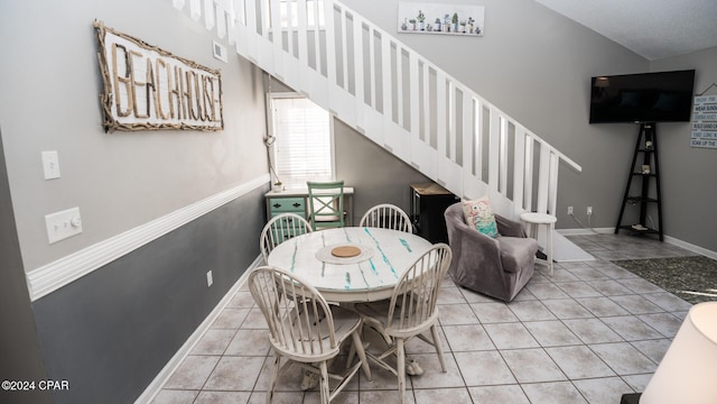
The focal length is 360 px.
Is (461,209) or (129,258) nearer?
(129,258)

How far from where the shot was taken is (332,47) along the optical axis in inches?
142

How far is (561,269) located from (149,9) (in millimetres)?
4205

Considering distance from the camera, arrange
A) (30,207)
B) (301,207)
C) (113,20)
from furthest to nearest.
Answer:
(301,207), (113,20), (30,207)

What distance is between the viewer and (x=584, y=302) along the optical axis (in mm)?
3121

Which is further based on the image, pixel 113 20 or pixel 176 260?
pixel 176 260

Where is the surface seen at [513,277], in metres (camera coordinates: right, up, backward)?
(1.33, -0.65, -3.08)

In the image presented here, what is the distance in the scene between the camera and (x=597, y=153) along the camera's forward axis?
4891 millimetres

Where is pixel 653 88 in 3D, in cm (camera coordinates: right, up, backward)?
(352, 136, -430)

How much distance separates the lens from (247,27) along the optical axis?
11.7 feet

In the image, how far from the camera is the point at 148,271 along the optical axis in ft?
6.86

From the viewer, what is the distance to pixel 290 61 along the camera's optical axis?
144 inches

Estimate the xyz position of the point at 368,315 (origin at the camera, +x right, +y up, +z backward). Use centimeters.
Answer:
(5, -66, -208)

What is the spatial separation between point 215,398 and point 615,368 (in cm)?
243

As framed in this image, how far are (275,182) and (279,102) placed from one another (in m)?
1.04

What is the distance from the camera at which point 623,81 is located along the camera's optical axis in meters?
4.46

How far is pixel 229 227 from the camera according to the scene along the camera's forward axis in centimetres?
331

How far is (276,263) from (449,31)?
3827 mm

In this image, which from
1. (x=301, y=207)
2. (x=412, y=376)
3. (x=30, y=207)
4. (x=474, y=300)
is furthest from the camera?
(x=301, y=207)

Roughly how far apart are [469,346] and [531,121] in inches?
135

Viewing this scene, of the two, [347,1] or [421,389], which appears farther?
[347,1]

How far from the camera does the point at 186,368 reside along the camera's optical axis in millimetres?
2322

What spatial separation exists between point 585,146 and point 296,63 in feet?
12.9
